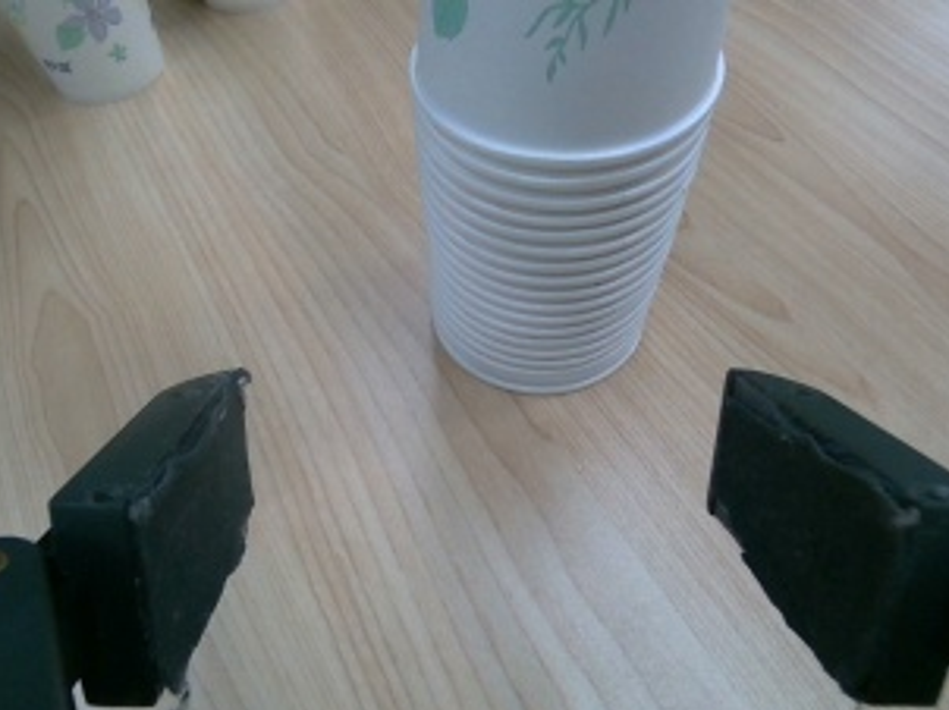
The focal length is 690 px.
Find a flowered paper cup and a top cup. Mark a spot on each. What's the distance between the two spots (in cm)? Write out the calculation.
Flowered paper cup: pixel (92, 39), depth: about 29.6 cm
Top cup: pixel (557, 73), depth: about 12.8 cm
Offset in the image plane: about 19.3 cm
Depth offset = 29.6 - 12.8 = 16.8 cm
Total distance = sqrt(offset in the image plane^2 + depth offset^2) = sqrt(19.3^2 + 16.8^2) = 25.6 cm
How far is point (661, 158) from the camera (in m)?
0.147
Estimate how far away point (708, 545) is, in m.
0.191
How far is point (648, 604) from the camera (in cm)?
18.4
